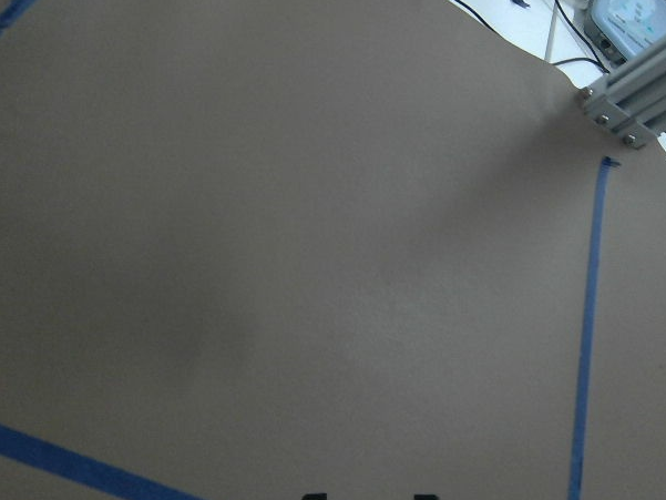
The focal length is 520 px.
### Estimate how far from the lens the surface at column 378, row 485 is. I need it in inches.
10.1 in or so.

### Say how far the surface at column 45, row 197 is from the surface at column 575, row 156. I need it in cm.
37.8 cm or so.

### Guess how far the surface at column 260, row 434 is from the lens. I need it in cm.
About 24.2 cm from the camera.

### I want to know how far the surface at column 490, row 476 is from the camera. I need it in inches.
About 11.2 in from the camera.

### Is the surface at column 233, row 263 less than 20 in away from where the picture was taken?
yes

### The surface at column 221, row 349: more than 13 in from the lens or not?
no

